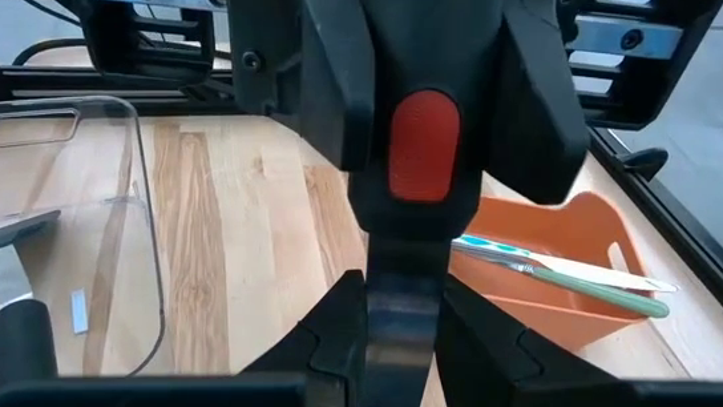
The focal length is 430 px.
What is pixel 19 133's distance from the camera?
1.517 feet

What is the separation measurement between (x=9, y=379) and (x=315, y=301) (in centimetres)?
22.0

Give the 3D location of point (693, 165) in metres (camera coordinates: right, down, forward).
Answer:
(1.722, -0.195, 2.246)

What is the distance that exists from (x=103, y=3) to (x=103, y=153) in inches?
15.44

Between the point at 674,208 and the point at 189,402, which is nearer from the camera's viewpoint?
the point at 189,402

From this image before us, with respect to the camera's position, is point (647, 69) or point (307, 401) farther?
point (647, 69)

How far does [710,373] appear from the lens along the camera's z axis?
386 mm

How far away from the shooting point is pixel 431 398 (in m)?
0.330

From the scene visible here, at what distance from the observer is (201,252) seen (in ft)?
1.291

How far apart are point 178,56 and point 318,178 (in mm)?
339

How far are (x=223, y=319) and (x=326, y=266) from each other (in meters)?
0.102

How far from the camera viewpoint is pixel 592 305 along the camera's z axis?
36.6 centimetres

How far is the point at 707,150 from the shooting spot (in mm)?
2369

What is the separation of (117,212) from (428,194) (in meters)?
0.409

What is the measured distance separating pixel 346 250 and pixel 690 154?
2610 mm

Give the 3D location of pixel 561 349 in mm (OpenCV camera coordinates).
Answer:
(31, 23, 66)

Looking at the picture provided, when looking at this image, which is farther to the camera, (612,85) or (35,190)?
(35,190)

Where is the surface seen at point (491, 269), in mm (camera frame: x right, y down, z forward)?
(124, 63, 413)

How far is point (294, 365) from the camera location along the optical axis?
0.061 meters

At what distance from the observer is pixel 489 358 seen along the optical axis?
66mm

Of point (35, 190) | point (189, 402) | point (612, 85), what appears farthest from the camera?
point (35, 190)

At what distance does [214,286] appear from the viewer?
1.215ft

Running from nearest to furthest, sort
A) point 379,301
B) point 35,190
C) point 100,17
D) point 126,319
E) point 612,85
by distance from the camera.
1. point 379,301
2. point 100,17
3. point 612,85
4. point 126,319
5. point 35,190
